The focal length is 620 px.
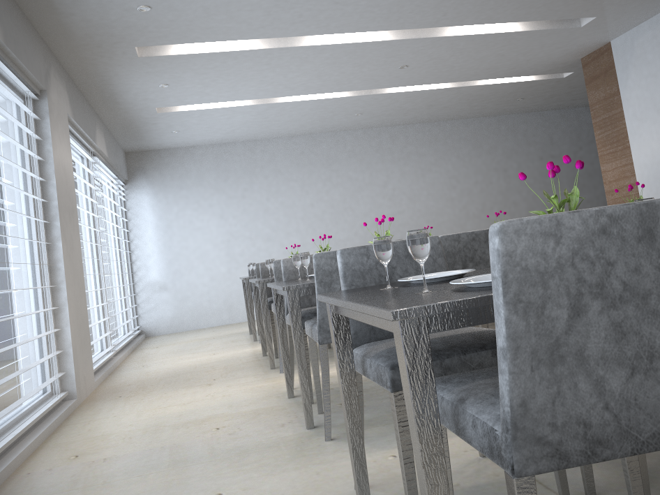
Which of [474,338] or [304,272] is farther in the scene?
[304,272]

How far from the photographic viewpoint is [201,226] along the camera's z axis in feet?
27.9

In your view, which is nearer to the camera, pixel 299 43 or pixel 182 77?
pixel 299 43

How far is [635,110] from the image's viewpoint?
5976mm

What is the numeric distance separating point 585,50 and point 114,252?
5866mm

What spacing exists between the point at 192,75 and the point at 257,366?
2.62m

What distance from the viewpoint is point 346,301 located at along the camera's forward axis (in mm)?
1455

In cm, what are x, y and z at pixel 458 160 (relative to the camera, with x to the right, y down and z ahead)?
(194, -132, 926)

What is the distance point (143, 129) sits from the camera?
7186 millimetres

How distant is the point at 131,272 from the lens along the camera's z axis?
27.3ft

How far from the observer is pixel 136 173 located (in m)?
8.37

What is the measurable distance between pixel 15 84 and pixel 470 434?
3708mm

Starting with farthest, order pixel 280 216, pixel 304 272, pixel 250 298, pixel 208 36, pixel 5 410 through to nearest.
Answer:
pixel 280 216 → pixel 250 298 → pixel 208 36 → pixel 304 272 → pixel 5 410

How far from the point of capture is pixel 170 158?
333 inches

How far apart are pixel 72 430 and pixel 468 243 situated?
236 cm

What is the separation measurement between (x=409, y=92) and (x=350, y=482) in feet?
18.9

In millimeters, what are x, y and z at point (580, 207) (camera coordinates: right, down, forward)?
(3931, -624, 9615)

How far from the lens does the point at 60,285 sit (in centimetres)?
413

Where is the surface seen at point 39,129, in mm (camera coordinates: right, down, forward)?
(-1965, -797, 4136)

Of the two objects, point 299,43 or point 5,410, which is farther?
point 299,43

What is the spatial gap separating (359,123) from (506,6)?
3940mm

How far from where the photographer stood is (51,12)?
3803 millimetres

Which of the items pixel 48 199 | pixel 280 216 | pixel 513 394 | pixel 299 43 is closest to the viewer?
pixel 513 394
